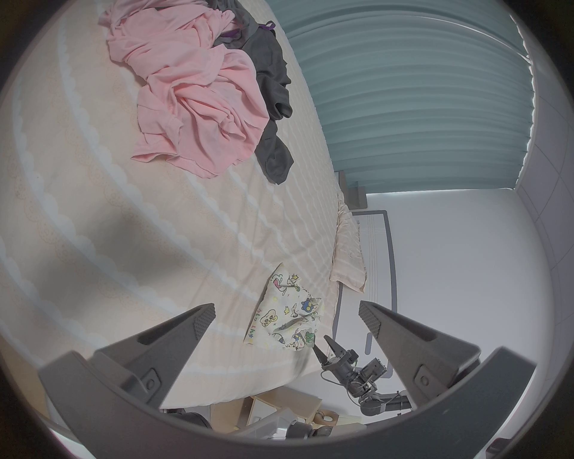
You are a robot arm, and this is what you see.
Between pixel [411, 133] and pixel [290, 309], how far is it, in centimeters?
167.2 centimeters
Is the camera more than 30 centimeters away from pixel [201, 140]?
no
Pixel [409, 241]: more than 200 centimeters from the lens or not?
no
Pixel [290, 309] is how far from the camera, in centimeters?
35.8 centimeters
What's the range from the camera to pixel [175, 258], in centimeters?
16.8 centimeters
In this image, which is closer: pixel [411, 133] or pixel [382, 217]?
pixel [411, 133]
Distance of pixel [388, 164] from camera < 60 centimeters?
no
